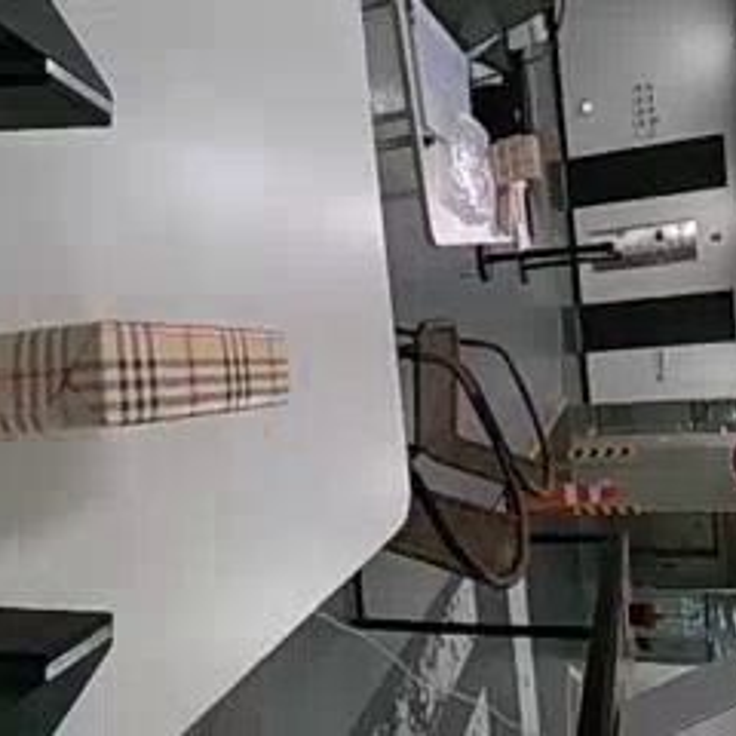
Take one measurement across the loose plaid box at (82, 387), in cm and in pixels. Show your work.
True span ~ 2.9 cm
Edges: (76, 326), (87, 427)
Span in the image = sqrt((87 - 76)**2 + (427 - 326)**2) = 102 px
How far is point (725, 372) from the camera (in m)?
9.672
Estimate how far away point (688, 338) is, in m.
9.775
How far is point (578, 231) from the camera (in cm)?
1003.1
